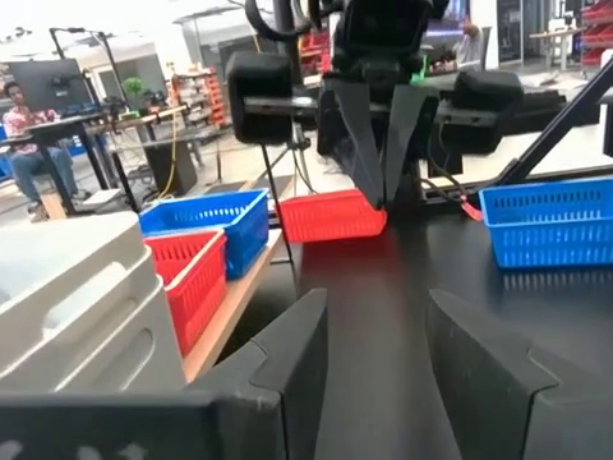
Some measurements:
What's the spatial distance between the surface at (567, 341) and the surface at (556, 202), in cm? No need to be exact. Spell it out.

twenty-two centimetres

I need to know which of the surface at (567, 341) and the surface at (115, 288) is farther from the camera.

the surface at (567, 341)

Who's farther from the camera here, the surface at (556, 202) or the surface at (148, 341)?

the surface at (556, 202)

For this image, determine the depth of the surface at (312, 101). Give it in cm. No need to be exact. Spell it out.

twenty-seven centimetres

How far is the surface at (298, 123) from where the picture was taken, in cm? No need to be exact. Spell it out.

twenty-eight centimetres

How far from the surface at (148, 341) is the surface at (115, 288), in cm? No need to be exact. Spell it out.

four centimetres

